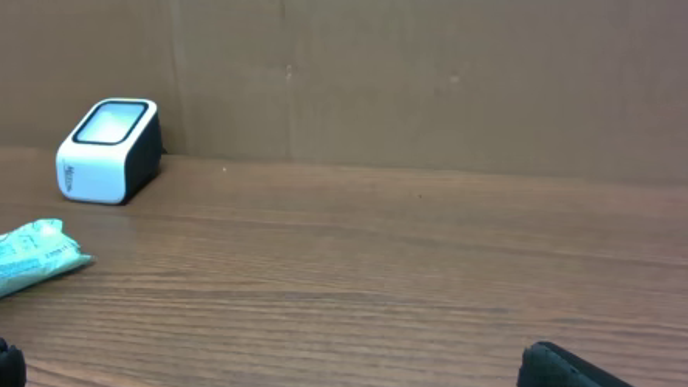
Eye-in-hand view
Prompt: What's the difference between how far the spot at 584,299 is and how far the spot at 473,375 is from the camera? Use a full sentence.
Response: The depth of the spot at 584,299 minus the depth of the spot at 473,375 comes out to 0.076 m.

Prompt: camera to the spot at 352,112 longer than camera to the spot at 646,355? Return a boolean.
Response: true

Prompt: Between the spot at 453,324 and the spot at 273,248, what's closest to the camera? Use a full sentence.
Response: Between the spot at 453,324 and the spot at 273,248, the one that comes first in depth is the spot at 453,324.

